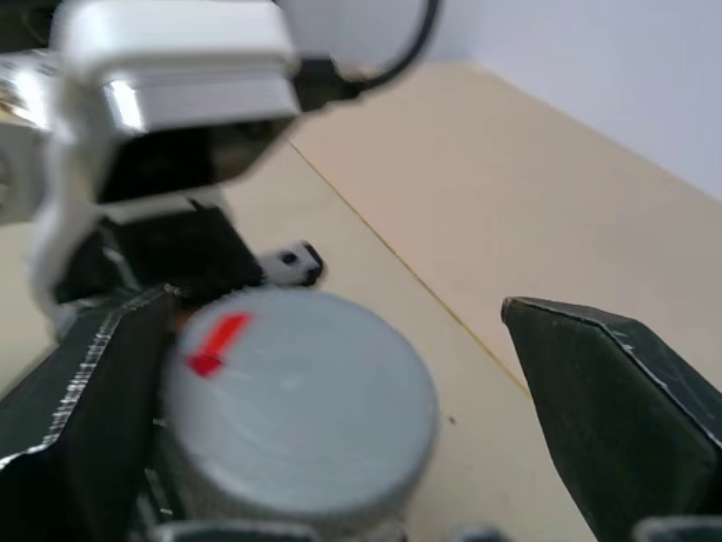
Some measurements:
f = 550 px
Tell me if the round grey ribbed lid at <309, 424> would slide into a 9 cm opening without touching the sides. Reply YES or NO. YES
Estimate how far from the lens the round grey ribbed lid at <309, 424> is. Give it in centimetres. 8.2 cm
